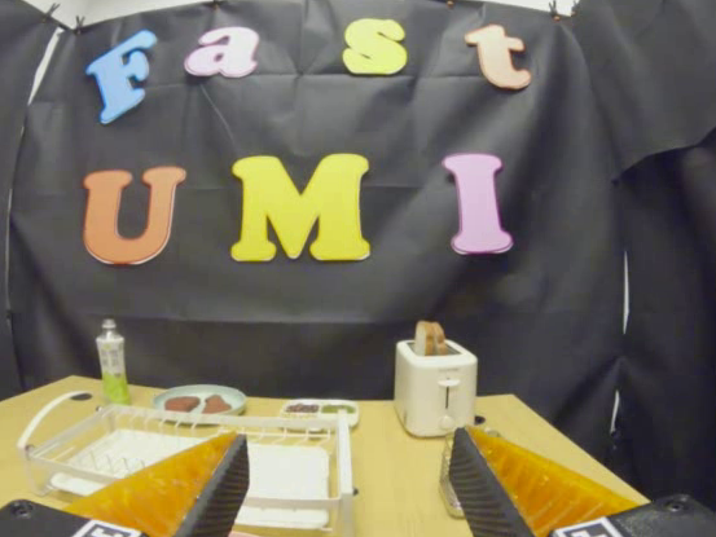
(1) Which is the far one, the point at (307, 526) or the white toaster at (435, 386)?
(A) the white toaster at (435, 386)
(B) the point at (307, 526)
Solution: A
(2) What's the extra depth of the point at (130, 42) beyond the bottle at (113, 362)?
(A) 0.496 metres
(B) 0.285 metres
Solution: B
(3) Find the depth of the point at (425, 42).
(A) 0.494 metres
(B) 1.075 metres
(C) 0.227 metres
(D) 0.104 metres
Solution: B
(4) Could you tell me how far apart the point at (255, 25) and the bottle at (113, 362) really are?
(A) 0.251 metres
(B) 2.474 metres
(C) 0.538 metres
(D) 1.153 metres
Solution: D
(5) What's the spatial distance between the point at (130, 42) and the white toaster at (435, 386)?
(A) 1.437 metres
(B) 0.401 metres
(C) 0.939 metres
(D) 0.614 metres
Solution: A
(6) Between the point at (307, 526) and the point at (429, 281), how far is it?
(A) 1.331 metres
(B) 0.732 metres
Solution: B
